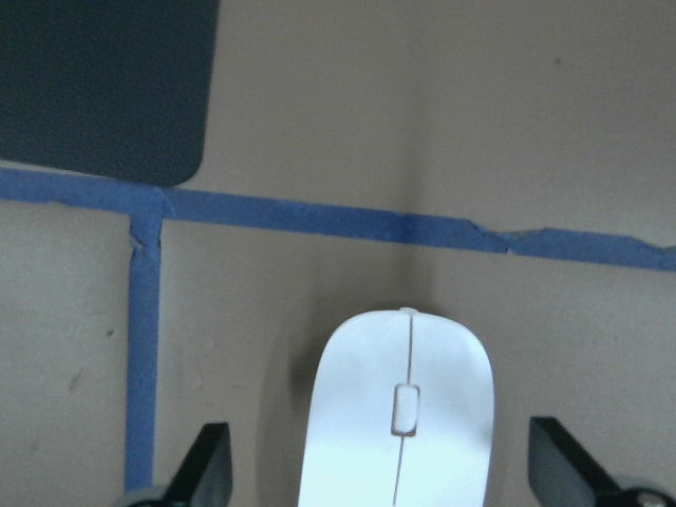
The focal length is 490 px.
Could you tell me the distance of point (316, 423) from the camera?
0.485 feet

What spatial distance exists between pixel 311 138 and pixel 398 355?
7.1 centimetres

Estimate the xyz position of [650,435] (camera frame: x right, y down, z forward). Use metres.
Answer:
(0.110, 0.065, 0.173)

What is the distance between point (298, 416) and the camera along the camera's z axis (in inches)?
6.71

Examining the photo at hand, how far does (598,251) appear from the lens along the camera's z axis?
15.9 cm

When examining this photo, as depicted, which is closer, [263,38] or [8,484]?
[263,38]

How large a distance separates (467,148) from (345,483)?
10.9 centimetres

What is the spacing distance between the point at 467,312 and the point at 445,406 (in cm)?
3.2

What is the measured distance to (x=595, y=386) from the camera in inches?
6.64

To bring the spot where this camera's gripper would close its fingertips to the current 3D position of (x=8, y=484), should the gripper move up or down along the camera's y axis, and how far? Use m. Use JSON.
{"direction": "down", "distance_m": 0.025}

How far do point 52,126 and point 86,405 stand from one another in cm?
9.3

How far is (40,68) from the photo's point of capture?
0.14 m

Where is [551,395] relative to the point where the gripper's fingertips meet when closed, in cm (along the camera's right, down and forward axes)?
(6.1, -0.9, 0.9)

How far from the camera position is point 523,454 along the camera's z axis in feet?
0.57

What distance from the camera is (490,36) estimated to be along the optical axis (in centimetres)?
14.5

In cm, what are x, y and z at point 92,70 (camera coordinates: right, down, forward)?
(-7.3, -5.4, 14.5)

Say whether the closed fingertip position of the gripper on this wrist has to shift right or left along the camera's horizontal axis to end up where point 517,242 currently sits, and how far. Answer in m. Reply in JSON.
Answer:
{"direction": "right", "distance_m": 0.045}

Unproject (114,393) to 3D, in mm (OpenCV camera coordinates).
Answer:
(-77, 48, 167)

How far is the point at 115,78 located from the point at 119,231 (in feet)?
0.15

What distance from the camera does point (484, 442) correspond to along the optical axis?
150 millimetres

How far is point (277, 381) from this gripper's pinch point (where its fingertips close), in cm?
3.7

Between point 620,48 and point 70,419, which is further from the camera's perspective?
point 70,419

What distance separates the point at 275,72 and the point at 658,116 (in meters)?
0.12

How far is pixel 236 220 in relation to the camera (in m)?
0.15
